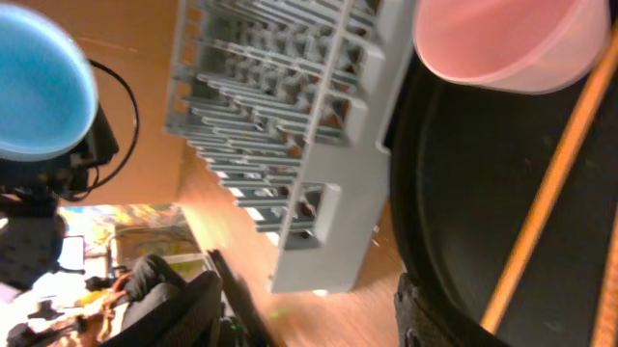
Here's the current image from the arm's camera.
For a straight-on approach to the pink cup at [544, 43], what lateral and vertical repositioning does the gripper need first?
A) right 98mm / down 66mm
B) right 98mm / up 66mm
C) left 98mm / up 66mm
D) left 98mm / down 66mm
B) right 98mm / up 66mm
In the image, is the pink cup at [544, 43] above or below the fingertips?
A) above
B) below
A) above
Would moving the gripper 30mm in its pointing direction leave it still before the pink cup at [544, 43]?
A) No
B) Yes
B) Yes
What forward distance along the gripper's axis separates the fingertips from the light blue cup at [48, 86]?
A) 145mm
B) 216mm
A) 145mm
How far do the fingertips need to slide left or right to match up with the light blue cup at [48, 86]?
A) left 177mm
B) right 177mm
A) left 177mm
